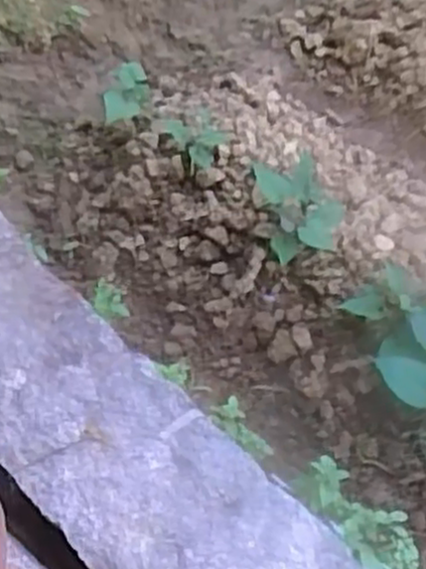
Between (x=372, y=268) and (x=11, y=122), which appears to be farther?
(x=11, y=122)

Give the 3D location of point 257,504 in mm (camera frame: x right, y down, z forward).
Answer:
(52, 257, 874)

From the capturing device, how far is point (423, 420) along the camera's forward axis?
5.517 feet

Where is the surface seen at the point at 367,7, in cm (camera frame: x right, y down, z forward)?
(46.8, -82.6, 249.5)

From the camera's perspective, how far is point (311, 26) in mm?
2513

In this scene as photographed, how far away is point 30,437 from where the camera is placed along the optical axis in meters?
0.927

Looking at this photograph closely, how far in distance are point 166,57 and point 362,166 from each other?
74.8 centimetres

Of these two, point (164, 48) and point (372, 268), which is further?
point (164, 48)

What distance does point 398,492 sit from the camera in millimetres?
1660

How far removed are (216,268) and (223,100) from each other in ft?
1.984

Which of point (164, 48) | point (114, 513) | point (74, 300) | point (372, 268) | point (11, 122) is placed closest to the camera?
point (114, 513)

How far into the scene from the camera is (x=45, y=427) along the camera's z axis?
930mm

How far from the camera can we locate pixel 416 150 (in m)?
2.327

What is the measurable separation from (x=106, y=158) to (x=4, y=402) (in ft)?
4.088

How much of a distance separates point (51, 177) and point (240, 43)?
789 mm

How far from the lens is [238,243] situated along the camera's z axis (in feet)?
6.228

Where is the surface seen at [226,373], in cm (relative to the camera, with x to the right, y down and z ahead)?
(3.3, 21.7, 184.5)

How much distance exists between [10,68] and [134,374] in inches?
62.92

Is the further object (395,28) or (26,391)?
(395,28)

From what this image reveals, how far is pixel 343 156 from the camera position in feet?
7.086

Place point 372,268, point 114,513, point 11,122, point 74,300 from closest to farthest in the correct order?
point 114,513 < point 74,300 < point 372,268 < point 11,122

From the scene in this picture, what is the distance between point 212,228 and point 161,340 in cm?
29.9

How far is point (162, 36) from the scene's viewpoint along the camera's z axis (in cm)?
251.0
